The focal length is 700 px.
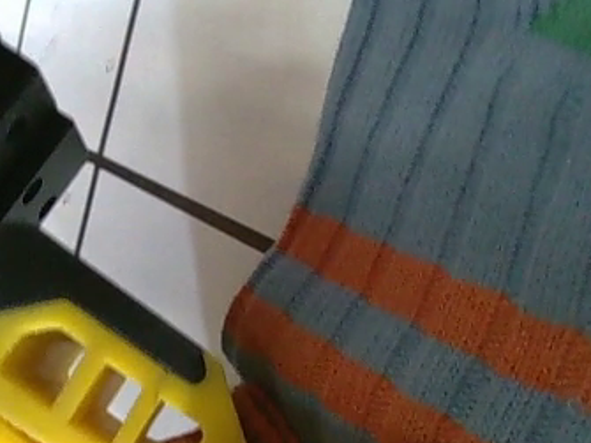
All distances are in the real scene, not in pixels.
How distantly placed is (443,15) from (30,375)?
0.307 ft

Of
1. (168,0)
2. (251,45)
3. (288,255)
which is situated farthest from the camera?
(168,0)

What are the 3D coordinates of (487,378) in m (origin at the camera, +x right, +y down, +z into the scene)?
(0.027, 0.022, 0.099)

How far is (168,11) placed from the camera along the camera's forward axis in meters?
0.201

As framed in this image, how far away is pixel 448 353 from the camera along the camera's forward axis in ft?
0.342

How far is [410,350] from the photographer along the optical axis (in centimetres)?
10.9

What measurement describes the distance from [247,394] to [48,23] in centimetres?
19.8

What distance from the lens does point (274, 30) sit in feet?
0.537

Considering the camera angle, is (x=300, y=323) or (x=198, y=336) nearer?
(x=300, y=323)

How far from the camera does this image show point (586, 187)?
0.100 metres

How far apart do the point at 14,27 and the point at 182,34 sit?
0.470ft

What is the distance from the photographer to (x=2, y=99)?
0.123m

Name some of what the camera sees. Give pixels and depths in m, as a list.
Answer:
- blue-grey ribbed fabric sock (544,216): 0.102 m

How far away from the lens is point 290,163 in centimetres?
15.4

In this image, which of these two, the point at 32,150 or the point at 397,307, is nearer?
the point at 397,307

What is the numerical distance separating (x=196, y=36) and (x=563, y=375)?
133mm

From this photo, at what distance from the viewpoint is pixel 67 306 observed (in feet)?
0.332

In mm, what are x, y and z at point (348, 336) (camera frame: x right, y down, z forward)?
(9, 19, 118)
